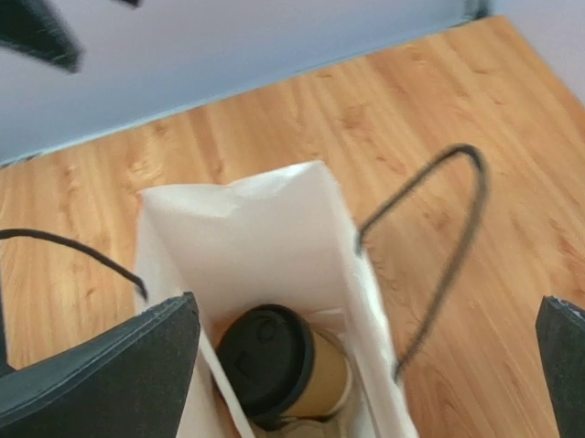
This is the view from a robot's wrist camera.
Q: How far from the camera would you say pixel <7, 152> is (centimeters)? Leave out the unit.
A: 82.9
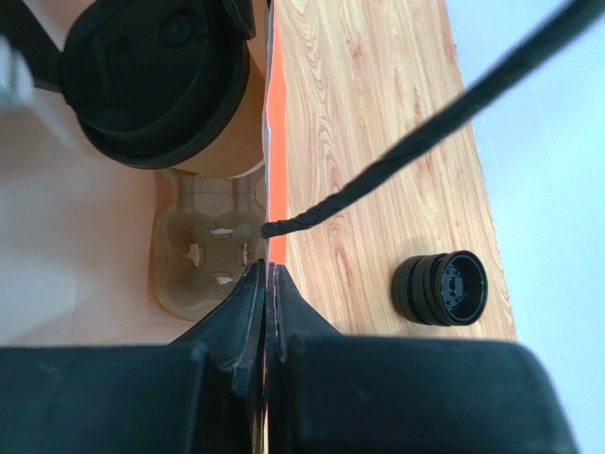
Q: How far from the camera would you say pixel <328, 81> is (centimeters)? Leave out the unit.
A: 54.0
